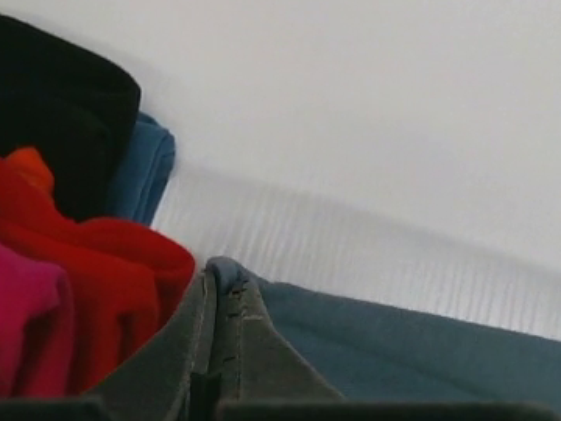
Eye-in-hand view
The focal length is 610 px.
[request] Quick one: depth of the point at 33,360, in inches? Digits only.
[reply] 4.9
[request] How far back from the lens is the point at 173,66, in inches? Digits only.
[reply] 9.4
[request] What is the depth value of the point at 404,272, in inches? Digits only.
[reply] 9.6
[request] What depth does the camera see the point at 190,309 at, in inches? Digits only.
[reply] 4.6
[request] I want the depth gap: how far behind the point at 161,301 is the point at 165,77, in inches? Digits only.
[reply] 2.8
